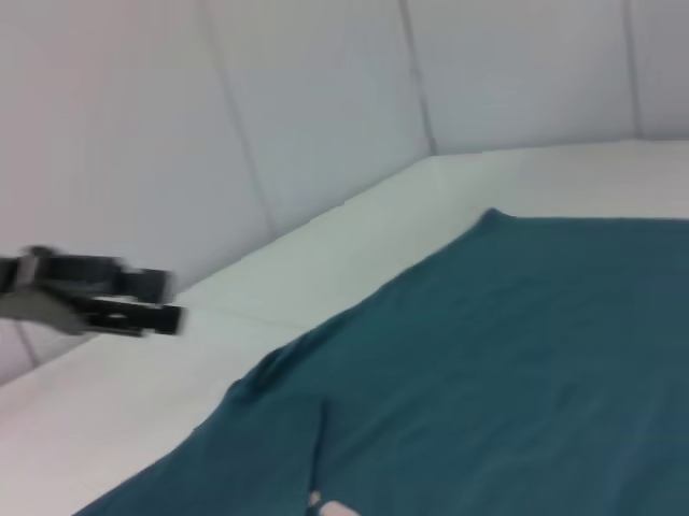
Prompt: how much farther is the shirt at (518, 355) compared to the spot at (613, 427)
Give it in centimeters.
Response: My estimate is 11.1 cm.

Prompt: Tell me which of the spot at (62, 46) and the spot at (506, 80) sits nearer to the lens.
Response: The spot at (62, 46) is in front.

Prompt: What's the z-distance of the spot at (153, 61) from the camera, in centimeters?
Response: It's about 86.6 cm away.

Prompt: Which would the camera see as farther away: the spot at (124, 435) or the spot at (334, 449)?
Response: The spot at (124, 435) is further away.

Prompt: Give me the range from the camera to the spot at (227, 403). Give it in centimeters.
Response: Roughly 55.6 cm from the viewpoint.

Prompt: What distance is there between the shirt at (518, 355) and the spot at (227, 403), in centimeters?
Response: Estimated: 24.5 cm.

